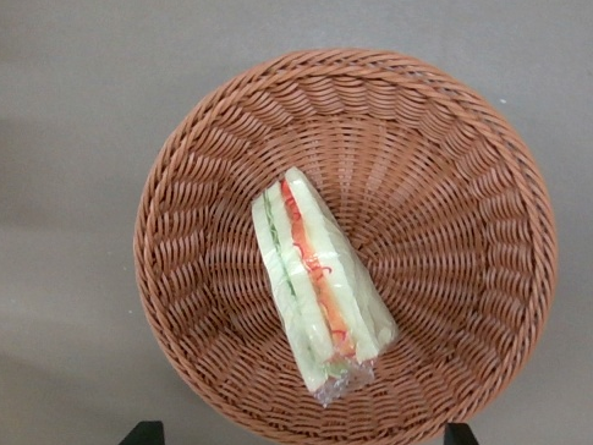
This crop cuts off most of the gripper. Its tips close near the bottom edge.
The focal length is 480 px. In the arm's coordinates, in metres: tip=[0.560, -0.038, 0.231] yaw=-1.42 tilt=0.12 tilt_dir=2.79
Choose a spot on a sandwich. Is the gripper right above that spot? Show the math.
Sandwich: pixel (314, 284)
Spot straight below the gripper: (333, 312)
Error right in the image ≈ -0.012 m
Error up in the image ≈ 0.012 m
Image right, in the arm's axes = (cos(yaw), sin(yaw)) = (cos(-1.42), sin(-1.42)) = (0.150, -0.989)
Image up, in the arm's axes = (-sin(yaw), cos(yaw)) = (0.989, 0.150)
Move = error right · image right + error up · image up = -0.012 · (0.150, -0.989) + 0.012 · (0.989, 0.150) = (0.010, 0.014) m
New position = tip + move = (0.560, -0.038) + (0.010, 0.014) = (0.570, -0.024) m
Distance to move = √(0.010² + 0.014²) = 0.017 m
Lined up (within 0.02 m)? 0.017 < 0.02, so yes
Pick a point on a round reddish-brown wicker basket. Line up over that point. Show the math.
Round reddish-brown wicker basket: pixel (462, 161)
Spot straight below the gripper: (333, 312)
Error right in the image ≈ 0.087 m
Error up in the image ≈ 0.082 m
Image right, in the arm's axes = (cos(yaw), sin(yaw)) = (cos(-1.42), sin(-1.42)) = (0.150, -0.989)
Image up, in the arm's axes = (-sin(yaw), cos(yaw)) = (0.989, 0.150)
Move = error right · image right + error up · image up = 0.087 · (0.150, -0.989) + 0.082 · (0.989, 0.150) = (0.094, -0.074) m
New position = tip + move = (0.560, -0.038) + (0.094, -0.074) = (0.654, -0.112) m
Distance to move = √(0.094² + (-0.074)²) = 0.120 m
Already lined up (within 0.02 m)? 0.120 ≥ 0.02, so no
